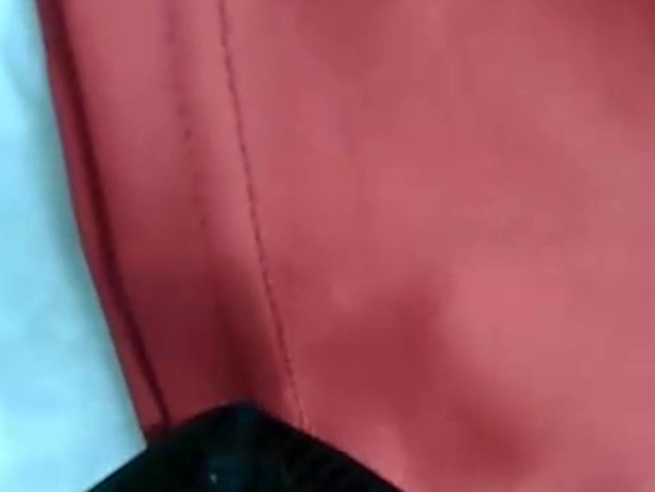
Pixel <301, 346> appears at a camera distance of 12.4 centimeters.
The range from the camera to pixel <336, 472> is 10.6 centimeters.
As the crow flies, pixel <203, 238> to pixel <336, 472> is 3.7 centimeters.
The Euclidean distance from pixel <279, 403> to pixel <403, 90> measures 5.0 centimeters.
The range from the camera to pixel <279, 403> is 12.6 centimeters.
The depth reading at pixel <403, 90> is 12.1 centimeters.
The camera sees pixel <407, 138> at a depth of 12.2 centimeters.
